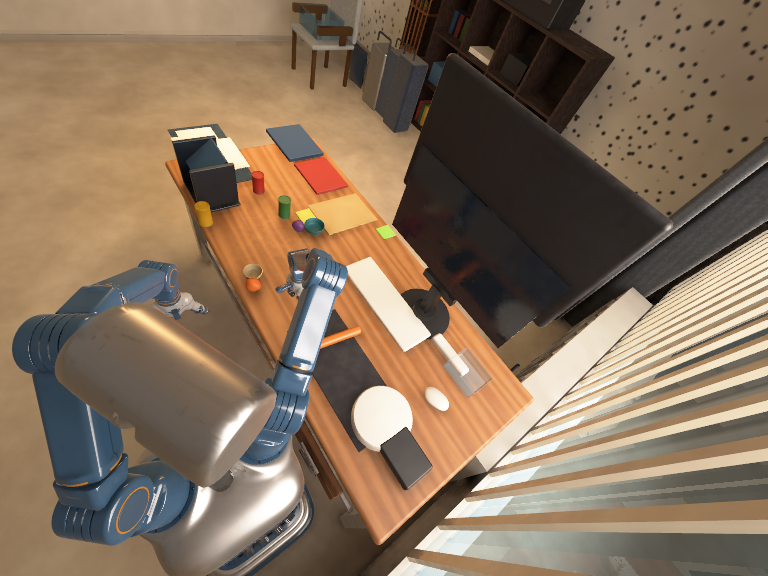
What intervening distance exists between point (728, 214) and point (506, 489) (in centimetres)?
187.0

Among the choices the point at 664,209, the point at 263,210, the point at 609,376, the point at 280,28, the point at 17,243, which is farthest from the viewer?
the point at 280,28

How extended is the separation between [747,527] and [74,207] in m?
3.215

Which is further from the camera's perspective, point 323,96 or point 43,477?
point 323,96

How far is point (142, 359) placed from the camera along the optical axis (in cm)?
34.0

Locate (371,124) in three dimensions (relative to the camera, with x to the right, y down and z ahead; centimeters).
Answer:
(-13.8, -180.6, 374.3)

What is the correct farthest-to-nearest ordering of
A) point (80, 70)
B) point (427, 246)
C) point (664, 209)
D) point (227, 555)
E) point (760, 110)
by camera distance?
point (80, 70)
point (664, 209)
point (760, 110)
point (427, 246)
point (227, 555)

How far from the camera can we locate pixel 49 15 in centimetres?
306.8

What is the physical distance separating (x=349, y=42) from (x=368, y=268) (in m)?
3.408

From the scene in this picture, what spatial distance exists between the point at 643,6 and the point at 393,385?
3181mm

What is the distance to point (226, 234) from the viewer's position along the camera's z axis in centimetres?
152.3

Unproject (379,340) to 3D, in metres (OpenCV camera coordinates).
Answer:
(-0.019, 0.218, 1.408)

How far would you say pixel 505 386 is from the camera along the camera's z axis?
143.1 centimetres

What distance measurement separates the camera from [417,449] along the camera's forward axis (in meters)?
1.153

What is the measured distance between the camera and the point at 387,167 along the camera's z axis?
11.033ft

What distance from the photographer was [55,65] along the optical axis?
9.888 feet

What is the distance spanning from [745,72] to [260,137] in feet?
11.755

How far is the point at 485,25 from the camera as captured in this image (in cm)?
310.6

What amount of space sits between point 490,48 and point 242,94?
8.178 feet

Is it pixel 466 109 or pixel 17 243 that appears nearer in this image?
pixel 466 109

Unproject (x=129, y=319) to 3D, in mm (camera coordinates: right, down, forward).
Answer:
(-273, 34, 363)

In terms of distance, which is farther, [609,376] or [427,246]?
[609,376]

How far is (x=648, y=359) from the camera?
1.291m
